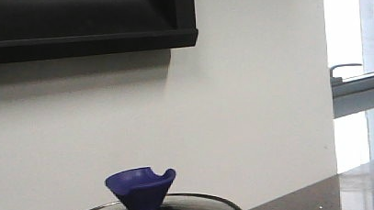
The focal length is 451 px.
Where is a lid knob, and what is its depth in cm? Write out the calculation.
Pixel: (140, 188)
Opposite edges: (110, 190), (167, 190)
Size in the image = 167 - 110 = 57 px
Physical size ≈ 4.8 cm
Distance = focal length × physical size / size in the image = 451 × 4.8 / 57 = 38.0 cm
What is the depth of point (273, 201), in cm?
85.3
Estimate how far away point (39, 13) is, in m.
0.54
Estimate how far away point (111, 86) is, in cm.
64.2
